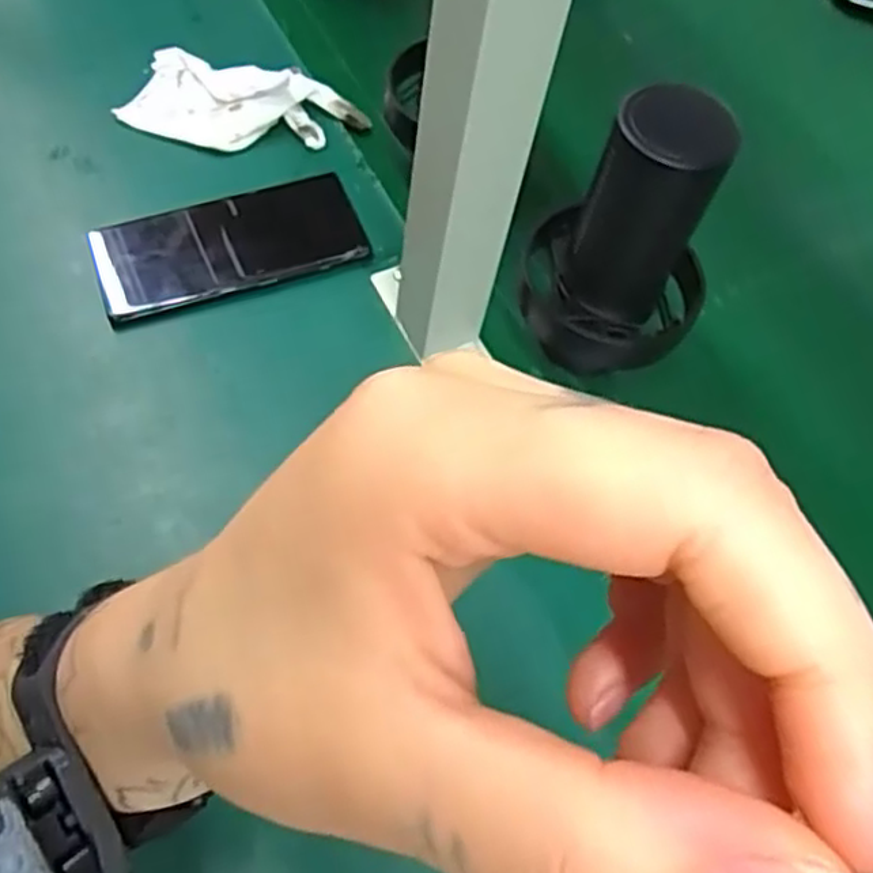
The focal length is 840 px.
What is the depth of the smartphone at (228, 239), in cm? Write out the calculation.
Edge pixels: (99, 282), (356, 214)
Physical size across the line of sight ≈ 16.6 cm
Size in pixels = sqrt((356 - 99)^2 + (282 - 214)^2) = 266 px
Distance = focal length * physical size / size in pixels = 840 * 16.6 / 266 = 52.4 cm
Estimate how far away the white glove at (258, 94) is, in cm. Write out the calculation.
Edge pixels: (141, 88), (367, 130)
Physical size across the line of sight ≈ 15.8 cm
Size in pixels = sqrt((367 - 141)^2 + (130 - 88)^2) = 230 px
Distance = focal length * physical size / size in pixels = 840 * 15.8 / 230 = 57.7 cm
